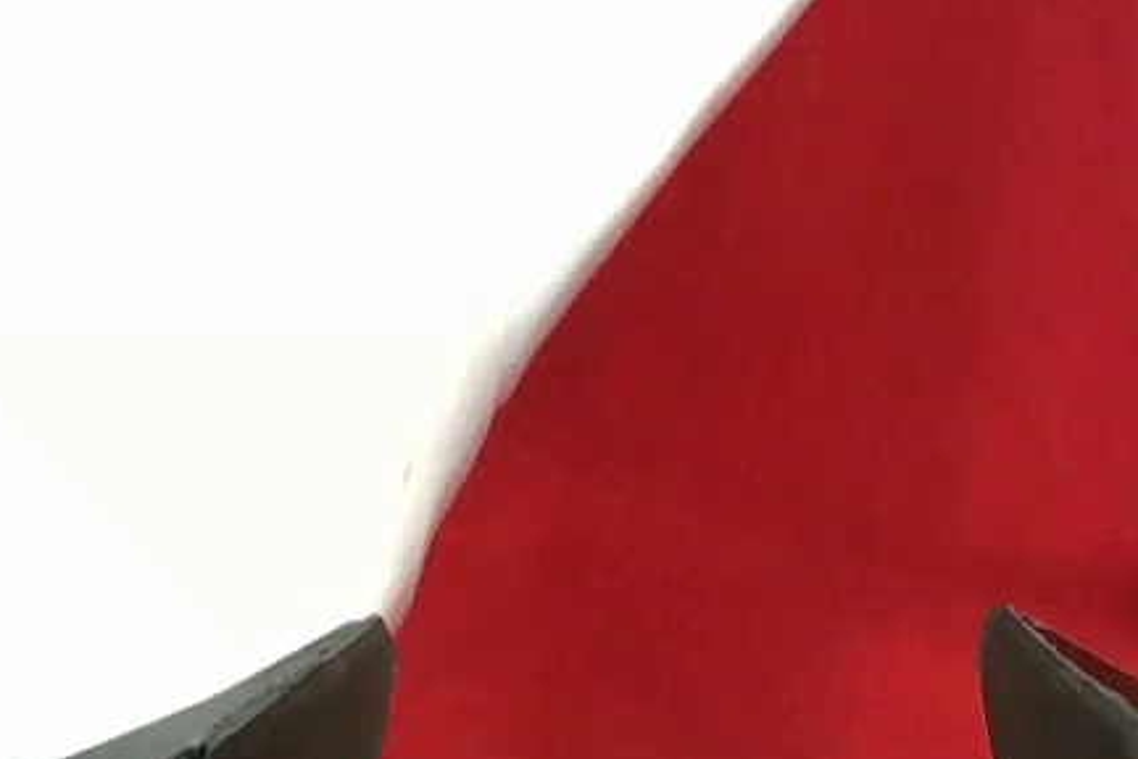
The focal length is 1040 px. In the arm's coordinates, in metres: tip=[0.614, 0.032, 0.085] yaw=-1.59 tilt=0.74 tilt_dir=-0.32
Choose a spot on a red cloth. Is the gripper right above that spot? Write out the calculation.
Red cloth: at (1078, 278)
Going straight down, the gripper lands at: (610, 554)
Gap right in the picture ~ 0.100 m
Gap up in the picture ~ 0.053 m
Picture right, in the arm's axes = (cos(yaw), sin(yaw)) = (cos(-1.59), sin(-1.59)) = (-0.019, -1.000)
Picture up, in the arm's axes = (-sin(yaw), cos(yaw)) = (1.000, -0.019)
Move = gap right * picture right + gap up * picture up = 0.100 * (-0.019, -1.000) + 0.053 * (1.000, -0.019) = (0.051, -0.101) m
New position = tip + move = (0.614, 0.032) + (0.051, -0.101) = (0.665, -0.069) m
Distance to move = sqrt(0.051**2 + (-0.101)**2) = 0.113 m
Lined up (within 0.02 m)? 0.113 >= 0.02, so no
